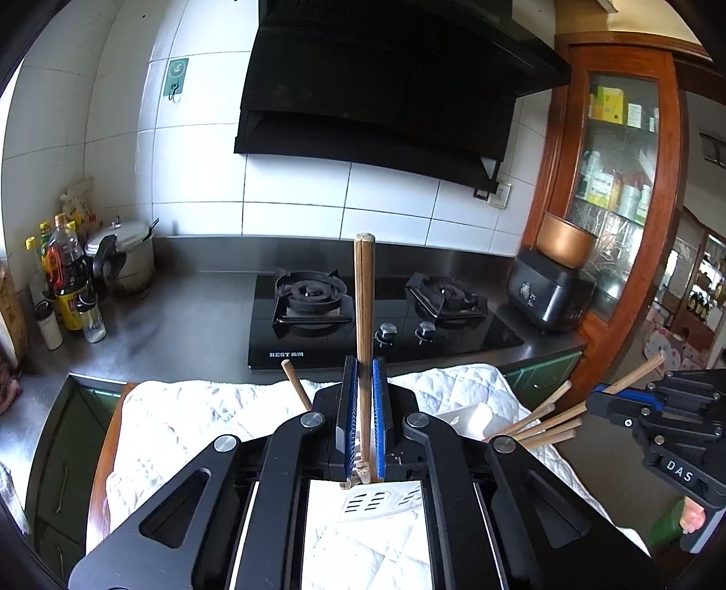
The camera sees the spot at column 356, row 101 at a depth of 64.5 centimetres.
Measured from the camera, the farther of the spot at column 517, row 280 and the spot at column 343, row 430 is the spot at column 517, row 280.
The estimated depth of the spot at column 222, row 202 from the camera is 76.1 centimetres.
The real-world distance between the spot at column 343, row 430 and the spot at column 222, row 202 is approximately 87.9 centimetres.
